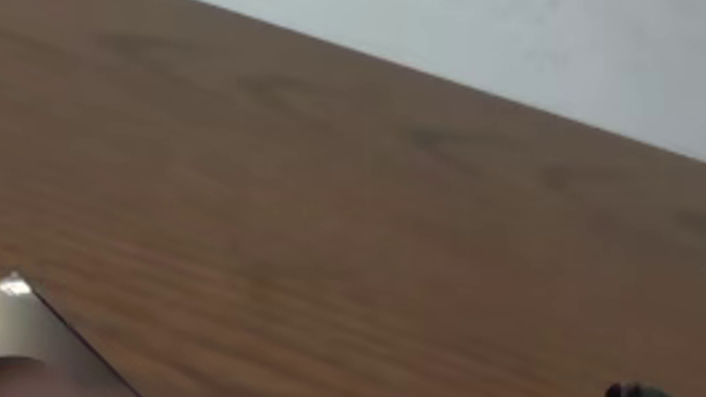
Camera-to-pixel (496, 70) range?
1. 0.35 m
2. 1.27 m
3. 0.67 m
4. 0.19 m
3
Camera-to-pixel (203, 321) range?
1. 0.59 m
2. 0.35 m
2
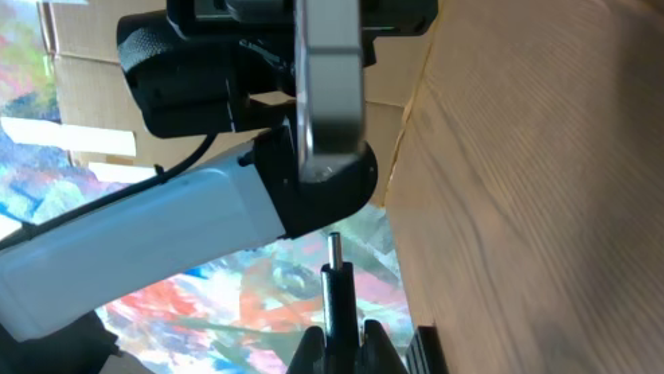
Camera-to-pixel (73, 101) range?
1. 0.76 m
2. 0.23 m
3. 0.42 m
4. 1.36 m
1
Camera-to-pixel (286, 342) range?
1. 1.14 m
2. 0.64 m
1
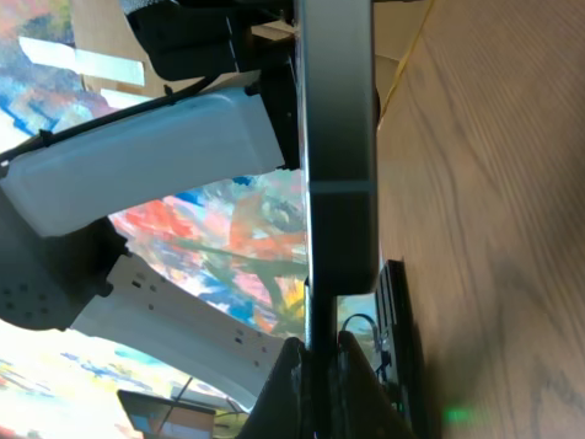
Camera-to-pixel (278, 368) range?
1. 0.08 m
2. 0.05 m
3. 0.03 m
1
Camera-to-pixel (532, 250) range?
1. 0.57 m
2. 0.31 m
2
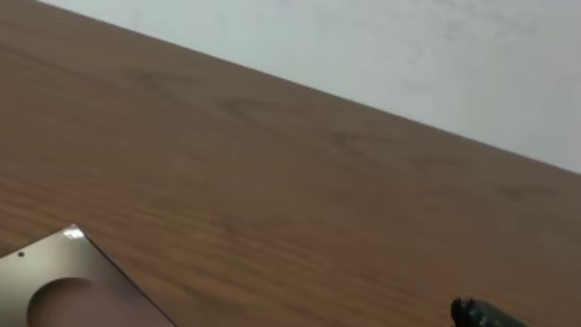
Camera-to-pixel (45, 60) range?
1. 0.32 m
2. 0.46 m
2
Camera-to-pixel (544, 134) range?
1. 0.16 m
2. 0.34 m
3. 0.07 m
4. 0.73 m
4
